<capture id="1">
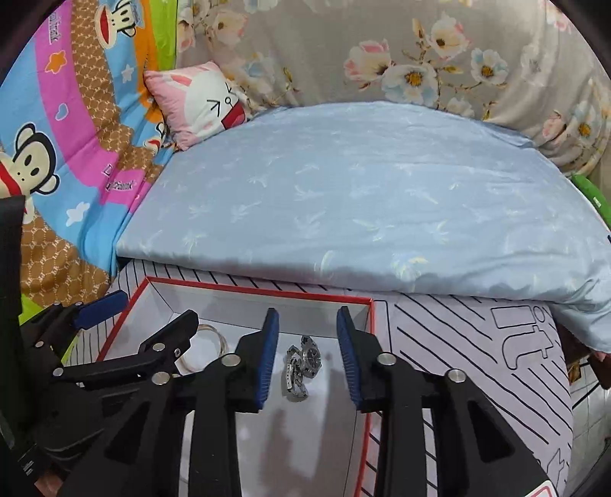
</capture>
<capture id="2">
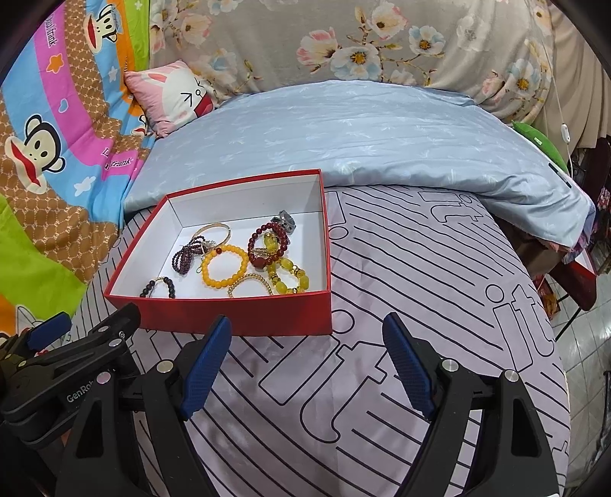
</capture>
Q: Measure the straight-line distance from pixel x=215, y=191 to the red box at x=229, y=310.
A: 7.7 in
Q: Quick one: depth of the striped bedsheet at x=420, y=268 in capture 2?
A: 9.3 in
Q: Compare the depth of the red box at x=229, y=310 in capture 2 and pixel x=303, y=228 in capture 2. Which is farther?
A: Pixel x=303, y=228 in capture 2
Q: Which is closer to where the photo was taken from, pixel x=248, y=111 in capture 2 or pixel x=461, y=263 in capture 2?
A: Pixel x=461, y=263 in capture 2
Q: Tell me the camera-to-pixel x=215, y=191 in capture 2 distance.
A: 11.8 in
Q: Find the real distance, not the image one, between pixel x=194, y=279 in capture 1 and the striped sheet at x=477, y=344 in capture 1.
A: 13.4 in
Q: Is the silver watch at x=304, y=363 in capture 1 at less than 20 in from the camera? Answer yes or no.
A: Yes
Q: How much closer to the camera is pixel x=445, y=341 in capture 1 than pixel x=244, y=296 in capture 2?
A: 1.9 in
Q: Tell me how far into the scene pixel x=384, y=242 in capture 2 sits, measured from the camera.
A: 10.5 in
